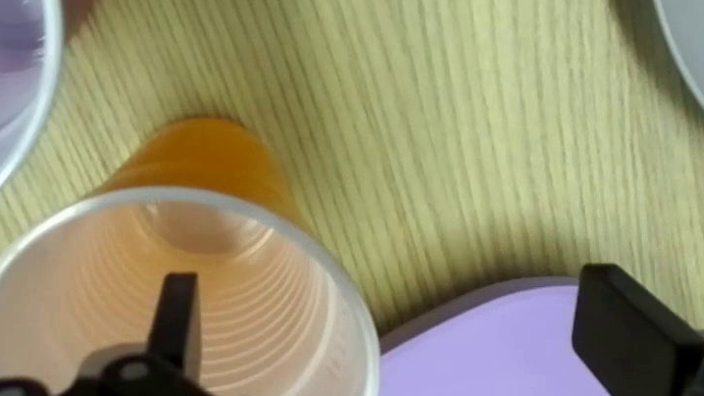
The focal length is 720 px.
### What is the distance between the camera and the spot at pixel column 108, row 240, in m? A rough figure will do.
Somewhere near 0.23 meters.

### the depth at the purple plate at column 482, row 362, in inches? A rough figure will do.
12 inches, roughly.

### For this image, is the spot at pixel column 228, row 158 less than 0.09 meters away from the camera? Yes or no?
No

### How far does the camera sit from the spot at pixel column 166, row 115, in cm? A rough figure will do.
Its depth is about 26 centimeters.

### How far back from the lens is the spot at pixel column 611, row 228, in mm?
293 millimeters, roughly.

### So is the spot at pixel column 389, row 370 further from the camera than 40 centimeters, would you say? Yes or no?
No

